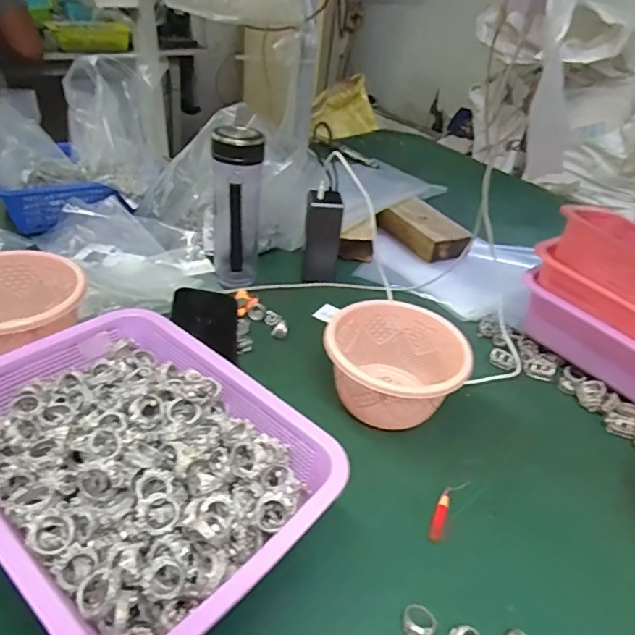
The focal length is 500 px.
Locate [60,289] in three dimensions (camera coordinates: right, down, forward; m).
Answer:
(-0.317, -0.034, 0.619)

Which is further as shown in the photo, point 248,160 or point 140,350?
point 248,160

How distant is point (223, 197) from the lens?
680 mm

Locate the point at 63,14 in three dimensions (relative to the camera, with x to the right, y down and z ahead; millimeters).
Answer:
(-999, -1190, 1988)

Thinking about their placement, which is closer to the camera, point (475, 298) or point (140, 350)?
point (140, 350)

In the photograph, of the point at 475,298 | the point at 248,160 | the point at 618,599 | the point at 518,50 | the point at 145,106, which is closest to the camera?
the point at 618,599

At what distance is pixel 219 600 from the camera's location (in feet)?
0.98

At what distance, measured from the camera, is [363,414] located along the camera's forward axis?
0.52m

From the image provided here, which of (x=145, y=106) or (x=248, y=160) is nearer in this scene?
(x=248, y=160)

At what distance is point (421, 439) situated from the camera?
1.768 feet

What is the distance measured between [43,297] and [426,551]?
1.691 ft

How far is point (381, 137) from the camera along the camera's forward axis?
55.49 inches

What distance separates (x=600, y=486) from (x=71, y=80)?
98.6 centimetres

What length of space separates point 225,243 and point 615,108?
5.891 ft

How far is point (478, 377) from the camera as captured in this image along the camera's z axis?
2.082 feet

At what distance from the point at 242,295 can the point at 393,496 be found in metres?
0.35

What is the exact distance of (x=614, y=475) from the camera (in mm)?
527

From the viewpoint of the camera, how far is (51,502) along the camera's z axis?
1.145ft

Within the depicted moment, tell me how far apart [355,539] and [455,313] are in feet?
1.32

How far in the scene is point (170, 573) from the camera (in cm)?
32.6

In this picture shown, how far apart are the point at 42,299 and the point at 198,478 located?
1.205ft

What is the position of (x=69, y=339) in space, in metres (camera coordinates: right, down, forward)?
(-0.238, 0.021, 0.482)

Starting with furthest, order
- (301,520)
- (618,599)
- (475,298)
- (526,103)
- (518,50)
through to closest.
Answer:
(526,103) > (518,50) > (475,298) > (618,599) > (301,520)
